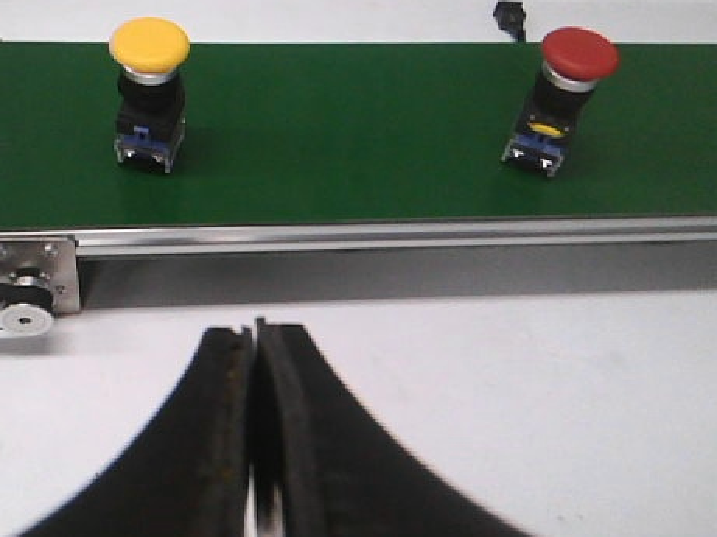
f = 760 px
<question>In a left-right mirrored copy of the photo, which side of the yellow button at pixel x=146, y=44 is the red button at pixel x=579, y=55 on, left or right?</question>
<answer>left</answer>
<question>Which way should the wrist shift in the image, right or left, to go from hovering above the yellow button at pixel x=146, y=44 to hovering above the red button at pixel x=579, y=55?</question>
<answer>right</answer>
